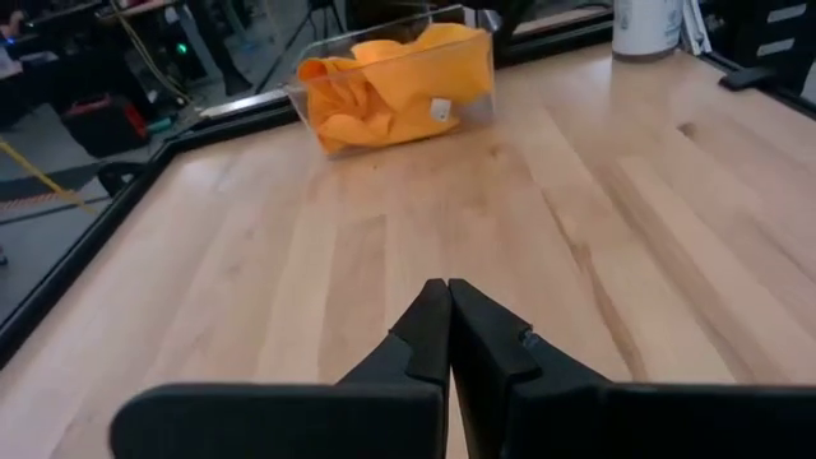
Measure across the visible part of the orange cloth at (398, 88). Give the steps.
True size ~ 20.8 cm
Edge pixels: (308, 112), (491, 64)
Size in the image = sqrt((491 - 308)**2 + (112 - 64)**2) = 189 px
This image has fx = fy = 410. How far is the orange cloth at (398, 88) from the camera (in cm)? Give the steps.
Depth = focal length * true size / size in the image = 410 * 20.8 / 189 = 45.1 cm
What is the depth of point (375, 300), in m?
0.32
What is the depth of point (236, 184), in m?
0.53
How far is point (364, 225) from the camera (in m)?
0.39
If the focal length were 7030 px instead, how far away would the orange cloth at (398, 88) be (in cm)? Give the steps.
Depth = focal length * true size / size in the image = 7030 * 20.8 / 189 = 773.7 cm
